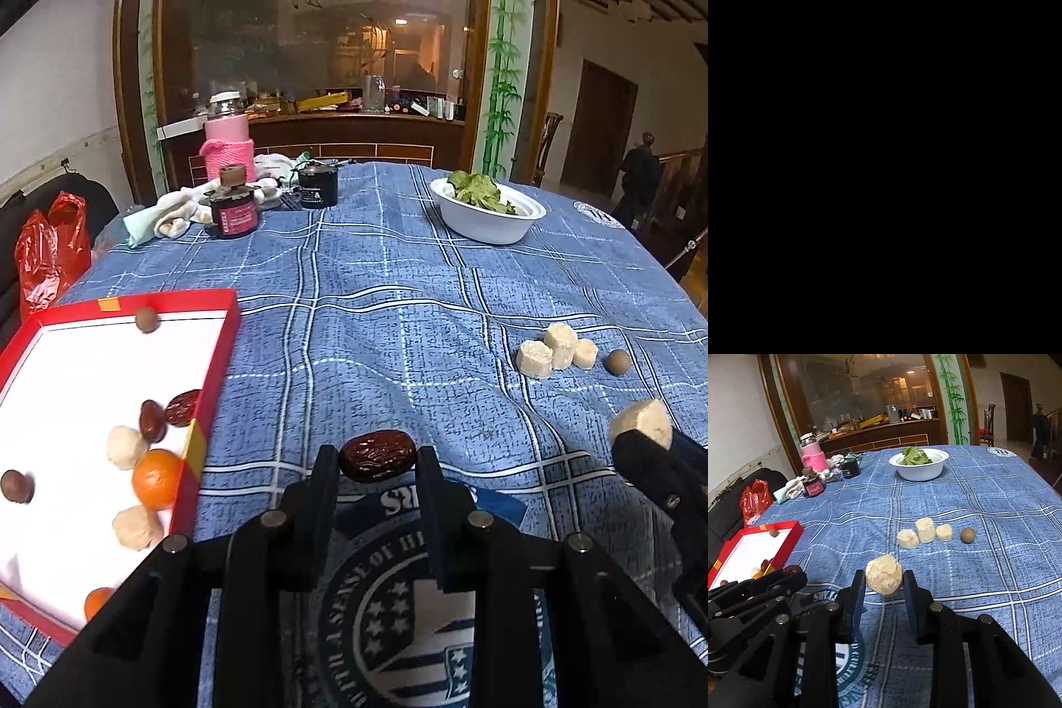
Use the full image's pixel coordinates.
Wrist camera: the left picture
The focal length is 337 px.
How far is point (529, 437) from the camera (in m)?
0.18
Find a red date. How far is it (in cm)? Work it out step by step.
Position in the image: (379, 455)
Edges: (370, 432), (385, 480)
Span in pixels = √((385 − 370)² + (480 − 432)²) = 50 px
Actual span ≈ 1.8 cm
Distance from the camera = focal length × actual span / span in pixels = 337 × 1.8 / 50 = 12.1 cm
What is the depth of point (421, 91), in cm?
93.1
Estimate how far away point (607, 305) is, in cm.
30.8
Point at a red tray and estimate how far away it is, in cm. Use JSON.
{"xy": [217, 376], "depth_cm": 20.0}
